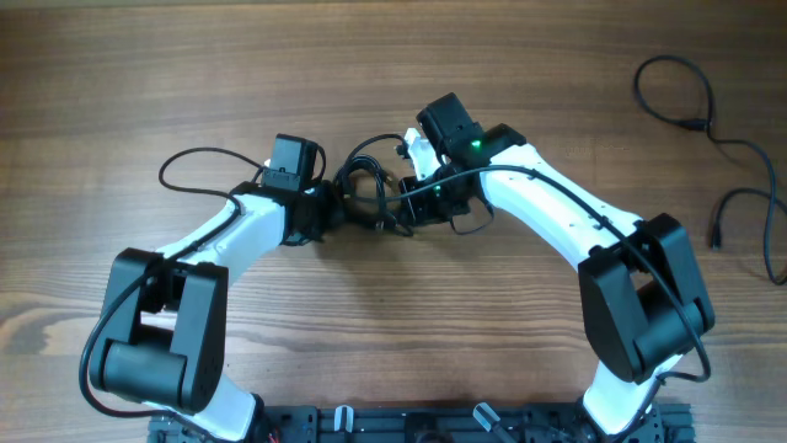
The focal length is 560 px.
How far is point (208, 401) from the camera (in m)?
0.49
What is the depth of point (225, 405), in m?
0.61
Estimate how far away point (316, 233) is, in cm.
83.6
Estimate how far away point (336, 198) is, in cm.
83.0
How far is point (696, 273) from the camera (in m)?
0.47
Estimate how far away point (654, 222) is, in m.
0.47
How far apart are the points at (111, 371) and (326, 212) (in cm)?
41.9
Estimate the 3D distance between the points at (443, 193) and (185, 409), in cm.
41.2
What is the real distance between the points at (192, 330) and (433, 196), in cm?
39.0
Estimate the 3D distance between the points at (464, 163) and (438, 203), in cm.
13.1
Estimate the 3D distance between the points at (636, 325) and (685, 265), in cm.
6.5
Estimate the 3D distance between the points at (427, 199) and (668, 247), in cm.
35.8
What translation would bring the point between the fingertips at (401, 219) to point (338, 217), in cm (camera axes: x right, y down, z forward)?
-9.3, -0.3, -4.0
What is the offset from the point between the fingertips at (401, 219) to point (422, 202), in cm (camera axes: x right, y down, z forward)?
2.7, -2.3, -9.7
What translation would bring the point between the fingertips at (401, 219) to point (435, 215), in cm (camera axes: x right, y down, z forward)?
4.6, -0.5, -9.3
